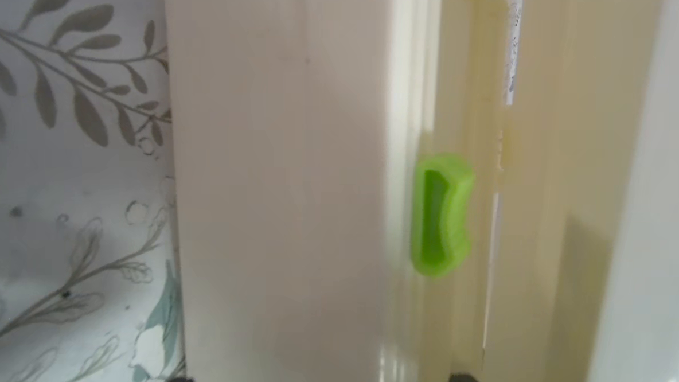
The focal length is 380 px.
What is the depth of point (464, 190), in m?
0.081
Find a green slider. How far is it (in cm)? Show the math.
Location: (441, 219)
Edges: (437, 276), (446, 154)
Apparent size = √((446 − 437)² + (276 − 154)²) = 122 px
Actual size ≈ 2.5 cm
Depth = focal length × actual size / apparent size = 380 × 2.5 / 122 = 7.8 cm
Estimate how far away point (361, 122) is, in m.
0.076
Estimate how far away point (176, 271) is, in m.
0.126
